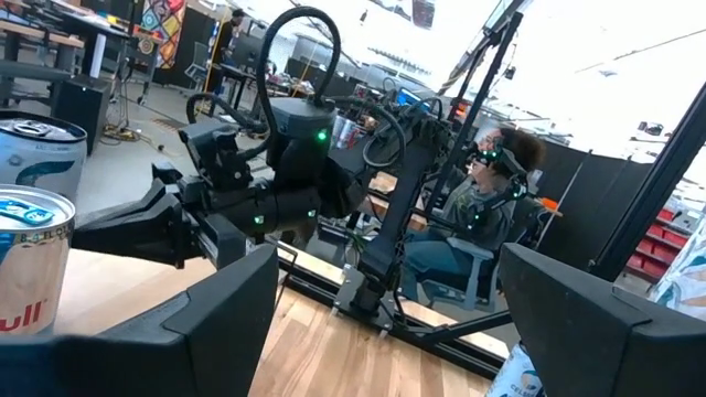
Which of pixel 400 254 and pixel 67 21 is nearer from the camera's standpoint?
pixel 400 254

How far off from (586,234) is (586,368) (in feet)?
12.618

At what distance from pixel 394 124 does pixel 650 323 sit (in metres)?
0.429

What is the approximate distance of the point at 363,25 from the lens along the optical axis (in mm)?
4975

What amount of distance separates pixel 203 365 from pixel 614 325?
7.4 cm

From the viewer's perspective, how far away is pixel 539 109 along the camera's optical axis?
14.697ft

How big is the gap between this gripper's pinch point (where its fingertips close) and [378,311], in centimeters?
66.8

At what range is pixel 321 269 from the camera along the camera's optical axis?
2.855 ft

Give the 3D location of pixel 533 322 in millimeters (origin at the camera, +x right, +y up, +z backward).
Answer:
(44, -30, -88)

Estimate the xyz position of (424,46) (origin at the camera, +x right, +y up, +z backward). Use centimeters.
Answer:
(94.7, 212.5, -489.7)

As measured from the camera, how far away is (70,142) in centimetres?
24.4

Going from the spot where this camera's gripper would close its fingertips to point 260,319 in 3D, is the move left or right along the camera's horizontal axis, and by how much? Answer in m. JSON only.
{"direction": "left", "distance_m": 0.034}

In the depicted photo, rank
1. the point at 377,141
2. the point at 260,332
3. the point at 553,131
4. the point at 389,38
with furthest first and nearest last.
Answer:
the point at 389,38 > the point at 553,131 > the point at 377,141 > the point at 260,332

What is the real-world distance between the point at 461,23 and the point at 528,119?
5.111 feet

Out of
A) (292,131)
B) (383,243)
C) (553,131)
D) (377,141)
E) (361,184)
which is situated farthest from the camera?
(553,131)

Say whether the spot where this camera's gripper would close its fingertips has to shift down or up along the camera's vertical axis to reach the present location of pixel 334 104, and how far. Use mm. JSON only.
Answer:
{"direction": "up", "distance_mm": 117}

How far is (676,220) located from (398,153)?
6021 millimetres

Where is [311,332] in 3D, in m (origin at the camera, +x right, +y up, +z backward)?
(-0.078, -0.235, -0.640)

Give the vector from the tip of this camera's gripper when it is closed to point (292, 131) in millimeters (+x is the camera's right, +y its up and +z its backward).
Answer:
(-66, 81, -210)

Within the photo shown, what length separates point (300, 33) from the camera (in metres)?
5.007

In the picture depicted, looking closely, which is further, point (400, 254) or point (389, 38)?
point (389, 38)

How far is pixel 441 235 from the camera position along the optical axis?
2.110 metres

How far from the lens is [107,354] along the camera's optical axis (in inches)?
1.67

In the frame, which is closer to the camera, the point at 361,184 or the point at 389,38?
the point at 361,184

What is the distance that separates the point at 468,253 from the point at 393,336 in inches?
56.03

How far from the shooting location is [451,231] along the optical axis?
81.09 inches

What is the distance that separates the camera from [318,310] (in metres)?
0.716
